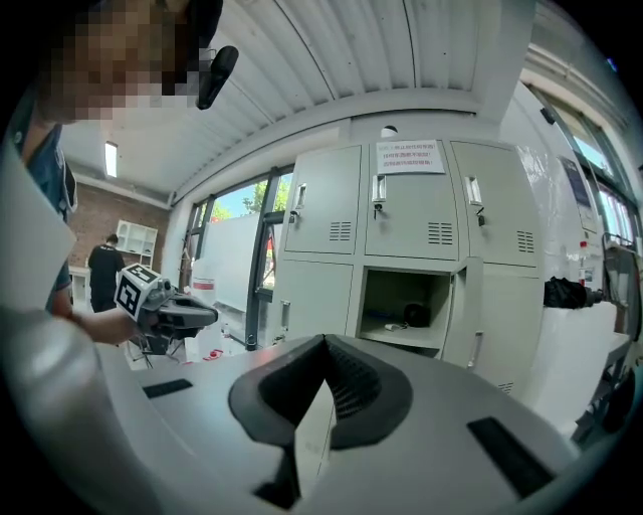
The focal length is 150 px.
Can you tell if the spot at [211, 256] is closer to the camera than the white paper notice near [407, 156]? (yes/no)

no

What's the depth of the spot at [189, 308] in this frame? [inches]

8.3in

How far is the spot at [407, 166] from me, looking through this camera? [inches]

16.2in

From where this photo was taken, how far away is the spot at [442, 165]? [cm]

36.5cm

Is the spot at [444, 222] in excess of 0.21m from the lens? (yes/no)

yes

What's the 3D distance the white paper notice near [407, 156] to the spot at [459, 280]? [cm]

41.9cm

